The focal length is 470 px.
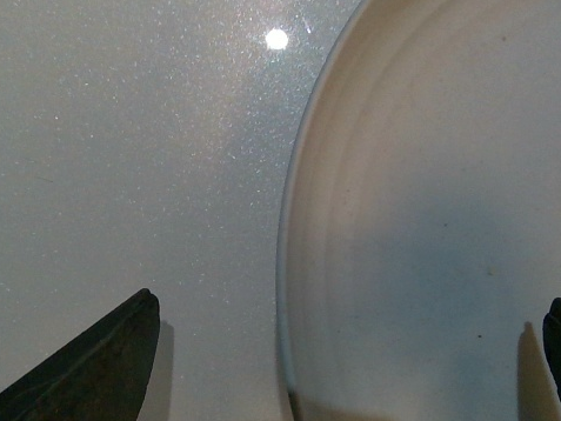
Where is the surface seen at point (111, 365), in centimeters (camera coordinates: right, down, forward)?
(-2.9, 2.7, 8.2)

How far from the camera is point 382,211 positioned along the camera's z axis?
11.3cm

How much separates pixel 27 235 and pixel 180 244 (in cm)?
3.8

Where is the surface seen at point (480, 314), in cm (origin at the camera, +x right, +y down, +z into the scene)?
(4.9, 2.5, 11.1)

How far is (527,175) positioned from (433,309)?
0.042 metres

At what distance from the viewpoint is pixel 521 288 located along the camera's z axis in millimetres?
112

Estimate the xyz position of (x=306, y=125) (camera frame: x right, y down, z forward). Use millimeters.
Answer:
(6, -19, 105)

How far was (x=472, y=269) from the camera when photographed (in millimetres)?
112

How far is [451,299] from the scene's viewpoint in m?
0.111

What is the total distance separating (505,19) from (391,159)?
0.162ft

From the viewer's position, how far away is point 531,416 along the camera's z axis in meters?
0.108

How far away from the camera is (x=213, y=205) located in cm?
11.9

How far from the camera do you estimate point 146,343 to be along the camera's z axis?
0.311ft

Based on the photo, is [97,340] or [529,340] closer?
[97,340]

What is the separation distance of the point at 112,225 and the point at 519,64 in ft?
0.368

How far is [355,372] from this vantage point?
0.349 feet

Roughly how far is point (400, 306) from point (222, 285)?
43 mm

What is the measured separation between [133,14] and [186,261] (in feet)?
0.221

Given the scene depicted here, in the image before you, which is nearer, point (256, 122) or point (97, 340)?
point (97, 340)

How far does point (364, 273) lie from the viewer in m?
0.110
